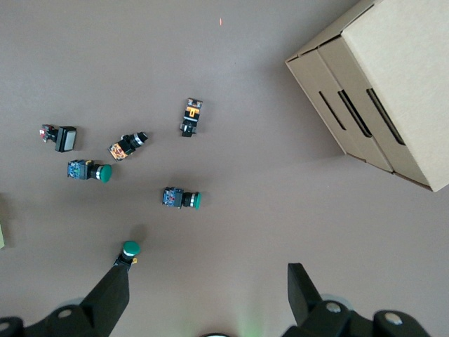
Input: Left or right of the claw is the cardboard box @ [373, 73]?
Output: Right
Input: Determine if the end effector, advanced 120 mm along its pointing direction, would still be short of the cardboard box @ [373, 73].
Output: Yes
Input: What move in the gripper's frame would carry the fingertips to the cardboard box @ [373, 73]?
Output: Right: 183 mm, then up: 153 mm, then forward: 166 mm
